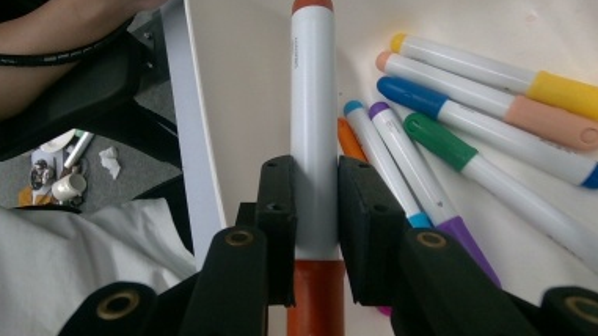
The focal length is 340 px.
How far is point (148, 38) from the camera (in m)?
1.392
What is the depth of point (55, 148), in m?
1.437
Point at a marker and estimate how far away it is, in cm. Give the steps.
Pixel: (565, 93)
Edge pixels: (500, 89), (507, 65)
Apparent span = √((507 - 500)² + (89 - 65)²) = 25 px
Actual span ≈ 1.4 cm
Depth = focal length · actual span / apparent span = 340 · 1.4 / 25 = 19.0 cm
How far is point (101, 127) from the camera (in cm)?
44.4
